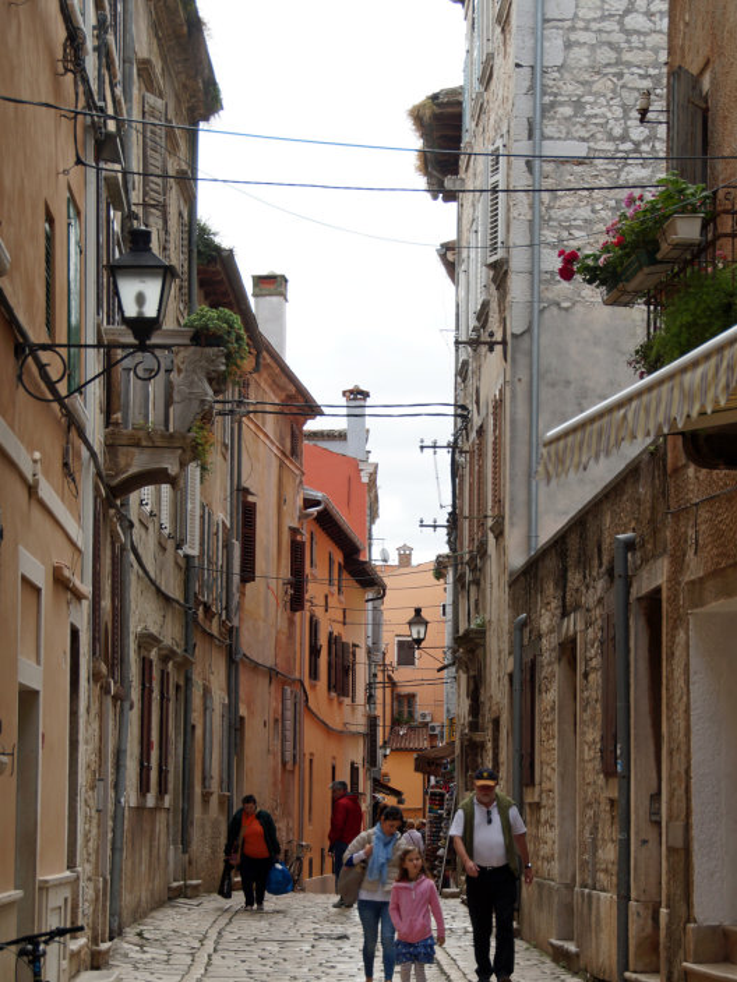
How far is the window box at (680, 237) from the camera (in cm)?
1056.2
